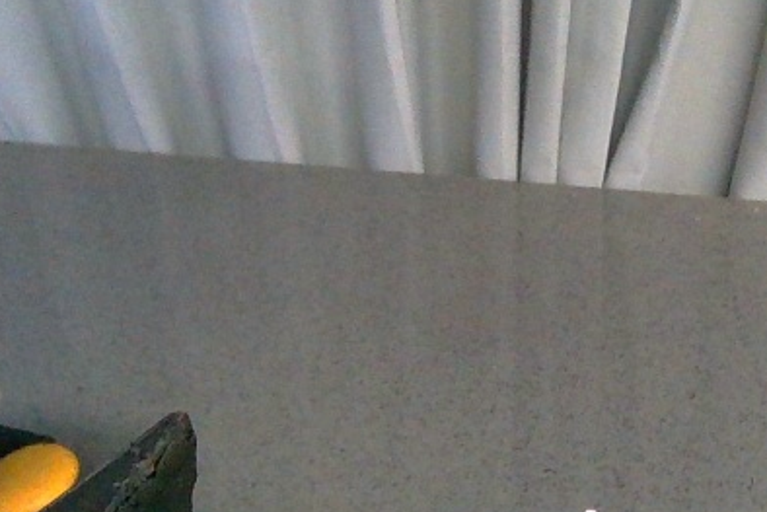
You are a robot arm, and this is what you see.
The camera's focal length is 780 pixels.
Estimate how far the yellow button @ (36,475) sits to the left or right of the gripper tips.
17.7 cm to the left

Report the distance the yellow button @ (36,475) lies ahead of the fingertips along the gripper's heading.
approximately 15.0 cm

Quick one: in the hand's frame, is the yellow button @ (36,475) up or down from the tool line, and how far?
15.9 cm down

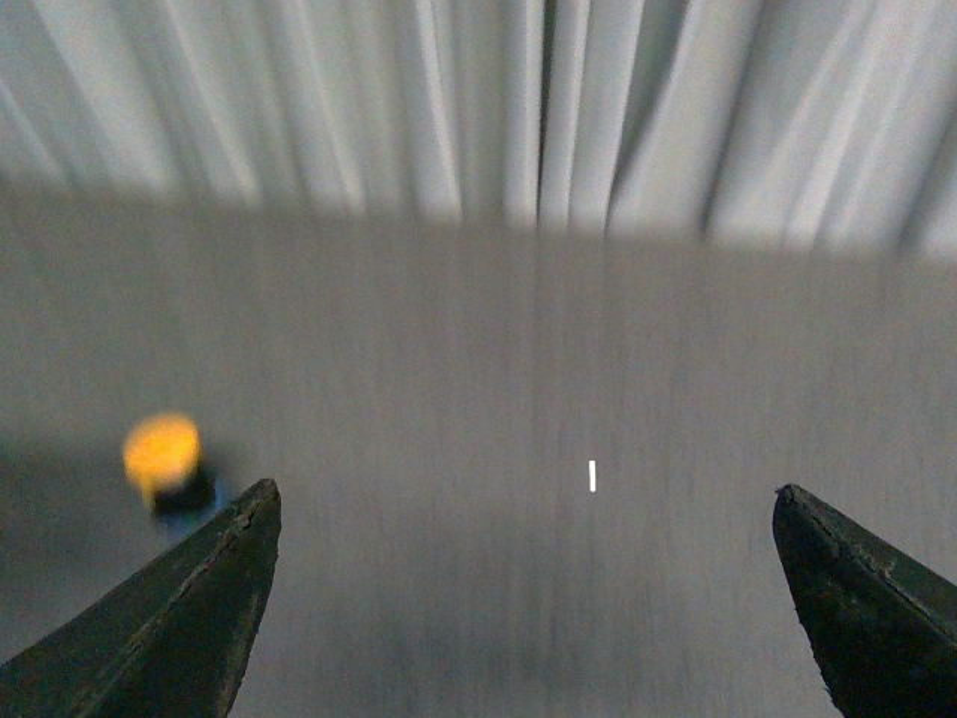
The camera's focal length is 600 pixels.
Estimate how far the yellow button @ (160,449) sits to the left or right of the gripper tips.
17.8 cm to the left

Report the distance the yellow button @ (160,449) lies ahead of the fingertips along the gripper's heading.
approximately 17.4 cm

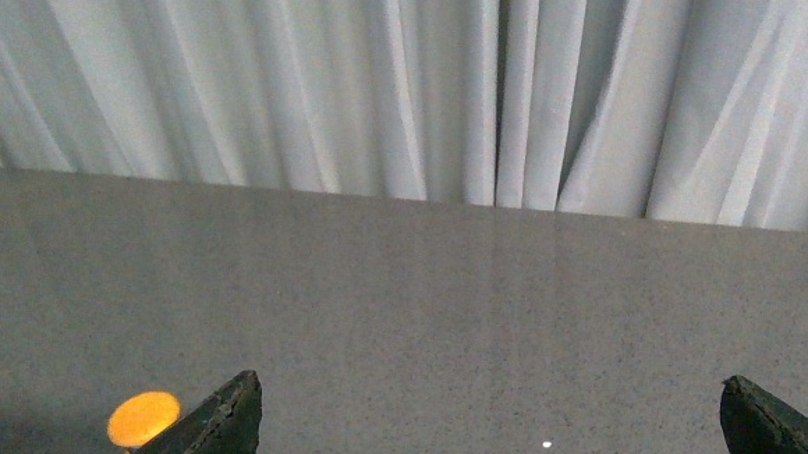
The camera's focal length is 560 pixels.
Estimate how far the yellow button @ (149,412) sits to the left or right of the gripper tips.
17.8 cm to the left

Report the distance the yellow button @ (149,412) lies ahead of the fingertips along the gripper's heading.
approximately 15.4 cm

